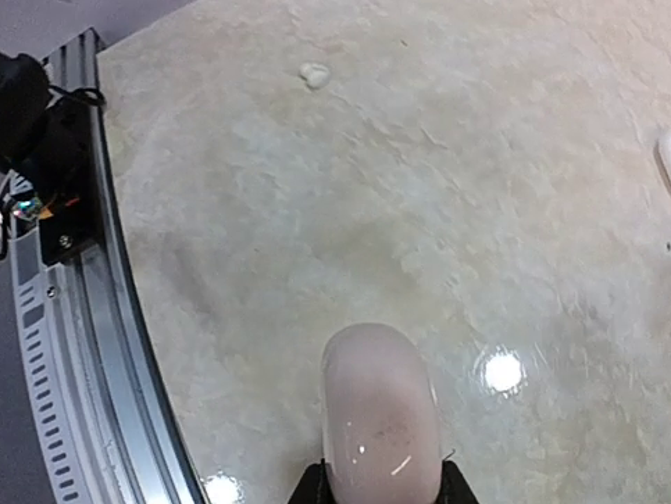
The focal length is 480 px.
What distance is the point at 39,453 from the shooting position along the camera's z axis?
32.2cm

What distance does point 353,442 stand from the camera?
7.7 cm

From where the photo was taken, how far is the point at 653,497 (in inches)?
9.24

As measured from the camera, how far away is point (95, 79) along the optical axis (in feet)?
1.52

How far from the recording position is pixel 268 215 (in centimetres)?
35.8

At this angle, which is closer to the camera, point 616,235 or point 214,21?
point 616,235

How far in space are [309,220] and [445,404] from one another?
0.16 m

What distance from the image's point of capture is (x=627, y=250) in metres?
0.30

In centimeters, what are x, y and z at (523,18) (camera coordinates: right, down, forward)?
(17.6, -22.3, 38.9)

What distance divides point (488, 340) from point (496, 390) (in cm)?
3.4

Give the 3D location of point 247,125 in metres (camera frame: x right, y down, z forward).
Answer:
(-0.076, -0.108, 0.395)

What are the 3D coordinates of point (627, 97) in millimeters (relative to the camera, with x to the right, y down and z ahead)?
(250, -134, 340)

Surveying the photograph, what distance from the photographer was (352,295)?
1.066ft

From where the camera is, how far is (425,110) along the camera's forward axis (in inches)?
14.47

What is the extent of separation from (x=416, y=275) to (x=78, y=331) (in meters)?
0.28

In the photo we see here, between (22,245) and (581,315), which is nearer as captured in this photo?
(581,315)

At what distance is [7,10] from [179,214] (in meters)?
0.37

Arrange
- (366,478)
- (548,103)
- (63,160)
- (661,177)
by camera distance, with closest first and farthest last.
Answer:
(366,478), (661,177), (548,103), (63,160)

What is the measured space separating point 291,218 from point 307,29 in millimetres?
204

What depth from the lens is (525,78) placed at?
36.4cm

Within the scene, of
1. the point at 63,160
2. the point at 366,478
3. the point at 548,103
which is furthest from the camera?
the point at 63,160

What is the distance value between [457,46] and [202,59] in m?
0.25

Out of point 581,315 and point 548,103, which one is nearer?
point 581,315
